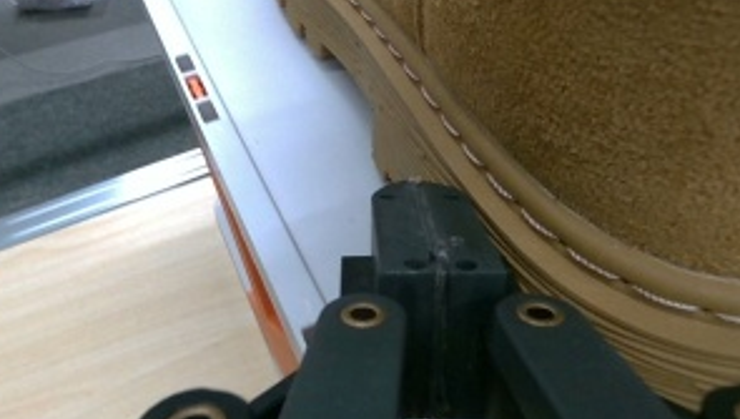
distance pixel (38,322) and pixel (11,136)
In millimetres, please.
1241 mm
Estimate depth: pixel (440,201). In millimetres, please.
102 mm
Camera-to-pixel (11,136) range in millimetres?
1316 mm
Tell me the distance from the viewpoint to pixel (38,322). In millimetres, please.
311 mm
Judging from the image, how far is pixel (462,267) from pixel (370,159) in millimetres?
79 mm
